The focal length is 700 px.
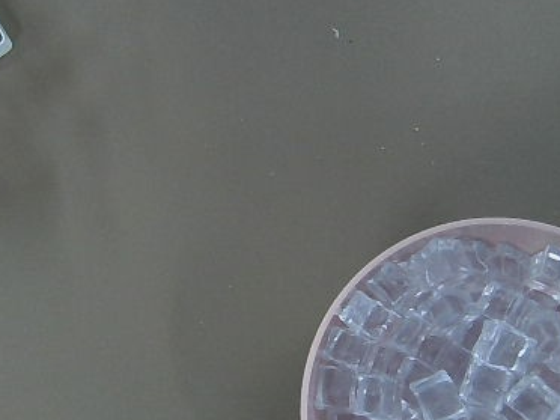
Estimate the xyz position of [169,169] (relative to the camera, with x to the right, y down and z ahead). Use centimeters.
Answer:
(-7.5, -2.7, 46.9)

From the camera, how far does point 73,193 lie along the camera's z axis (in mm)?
466

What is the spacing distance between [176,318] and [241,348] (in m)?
0.047

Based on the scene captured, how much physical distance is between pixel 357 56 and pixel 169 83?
12.8cm

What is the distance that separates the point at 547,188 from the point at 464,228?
12.6cm

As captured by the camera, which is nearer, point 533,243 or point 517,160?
point 533,243

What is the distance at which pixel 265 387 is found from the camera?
1.473 feet

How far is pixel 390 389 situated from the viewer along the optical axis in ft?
1.285

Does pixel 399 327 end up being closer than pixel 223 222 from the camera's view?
Yes

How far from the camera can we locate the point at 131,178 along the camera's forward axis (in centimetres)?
46.8

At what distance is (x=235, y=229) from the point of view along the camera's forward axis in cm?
46.3

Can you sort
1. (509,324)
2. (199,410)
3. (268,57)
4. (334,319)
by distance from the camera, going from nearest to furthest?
(334,319) < (509,324) < (199,410) < (268,57)

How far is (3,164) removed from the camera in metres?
0.469

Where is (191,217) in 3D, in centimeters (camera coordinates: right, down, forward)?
(-5.9, 0.5, 46.4)

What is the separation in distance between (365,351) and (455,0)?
9.78 inches

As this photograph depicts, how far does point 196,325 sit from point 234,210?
0.264ft

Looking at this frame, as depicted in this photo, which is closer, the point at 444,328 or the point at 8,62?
the point at 444,328

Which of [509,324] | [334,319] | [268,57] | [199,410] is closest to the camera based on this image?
[334,319]

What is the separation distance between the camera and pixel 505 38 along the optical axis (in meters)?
0.480

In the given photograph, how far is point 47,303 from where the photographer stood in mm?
456

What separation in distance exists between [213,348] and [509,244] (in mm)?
192

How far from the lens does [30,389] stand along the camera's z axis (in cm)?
44.8

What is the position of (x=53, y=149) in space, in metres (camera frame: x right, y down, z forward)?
(-0.155, -0.041, 0.471)
